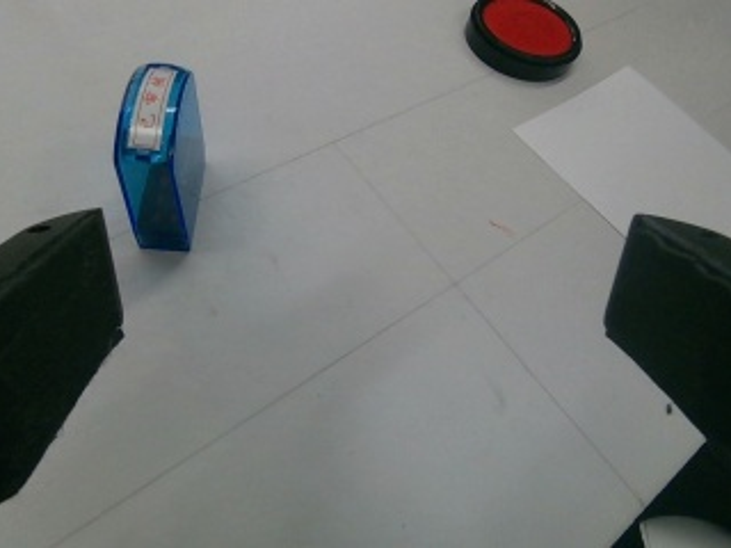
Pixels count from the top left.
Operator: Okay, how far behind the surface at (188, 297) does the surface at (654, 101) sit?
A. 6 centimetres
B. 12 centimetres
Robot: B. 12 centimetres
Operator: Distance from camera: which is greater, the surface at (414, 94) or the surface at (458, 350)?
A. the surface at (458, 350)
B. the surface at (414, 94)
Robot: B. the surface at (414, 94)
Operator: Can you tell how far the surface at (503, 448) is from the camera?
A. 19 centimetres
B. 35 centimetres
Robot: A. 19 centimetres
